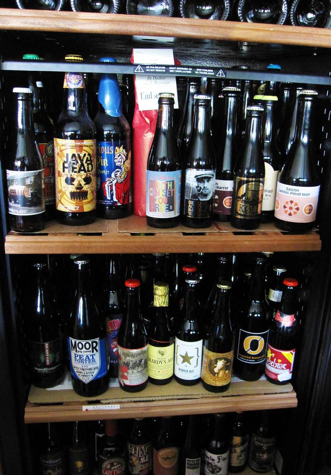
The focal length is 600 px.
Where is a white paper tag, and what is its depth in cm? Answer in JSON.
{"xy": [152, 80], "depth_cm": 104.7}
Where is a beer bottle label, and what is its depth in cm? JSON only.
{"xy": [75, 174], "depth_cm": 100.7}
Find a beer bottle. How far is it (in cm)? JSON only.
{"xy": [75, 153], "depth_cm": 99.9}
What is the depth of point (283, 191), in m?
1.066
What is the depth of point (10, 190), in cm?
98.3
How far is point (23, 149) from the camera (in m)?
0.986
